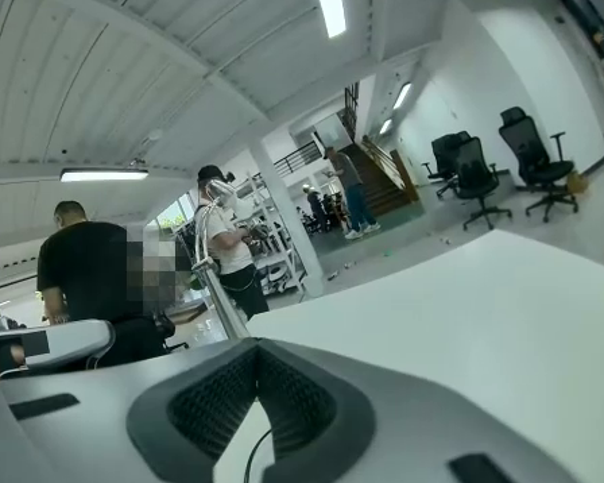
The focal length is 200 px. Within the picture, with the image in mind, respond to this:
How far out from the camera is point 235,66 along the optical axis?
1.786 m

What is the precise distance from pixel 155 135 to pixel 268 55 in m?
1.596

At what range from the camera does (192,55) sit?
1.250m

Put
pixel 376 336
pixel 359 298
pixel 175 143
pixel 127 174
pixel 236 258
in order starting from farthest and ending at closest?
1. pixel 175 143
2. pixel 127 174
3. pixel 236 258
4. pixel 359 298
5. pixel 376 336

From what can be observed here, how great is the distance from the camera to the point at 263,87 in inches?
93.37

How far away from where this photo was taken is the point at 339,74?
265.6 centimetres

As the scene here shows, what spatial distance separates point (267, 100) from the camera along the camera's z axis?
271.7cm

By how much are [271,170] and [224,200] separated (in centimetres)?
301.1

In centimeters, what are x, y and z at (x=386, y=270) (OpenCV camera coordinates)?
(102.9, 34.6, 247.1)

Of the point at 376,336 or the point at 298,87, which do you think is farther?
the point at 298,87

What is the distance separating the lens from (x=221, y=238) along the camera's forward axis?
120.6 cm

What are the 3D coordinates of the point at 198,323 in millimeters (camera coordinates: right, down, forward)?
(-1835, 1521, 3255)

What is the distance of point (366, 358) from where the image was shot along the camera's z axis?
30.9 centimetres

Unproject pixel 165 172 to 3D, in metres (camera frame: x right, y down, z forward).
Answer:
(-2.352, -1.255, 2.956)

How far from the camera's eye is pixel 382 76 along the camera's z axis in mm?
2932

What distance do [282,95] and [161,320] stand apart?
3707 millimetres

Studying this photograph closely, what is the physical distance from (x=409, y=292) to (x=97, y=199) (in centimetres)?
430.3

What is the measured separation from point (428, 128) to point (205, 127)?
4.453 m

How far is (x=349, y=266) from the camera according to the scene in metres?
3.161

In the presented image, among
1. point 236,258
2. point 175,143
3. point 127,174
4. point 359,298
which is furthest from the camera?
point 175,143

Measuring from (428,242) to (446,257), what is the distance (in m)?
2.532

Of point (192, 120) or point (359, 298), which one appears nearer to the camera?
point (359, 298)

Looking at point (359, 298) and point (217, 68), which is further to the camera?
point (217, 68)
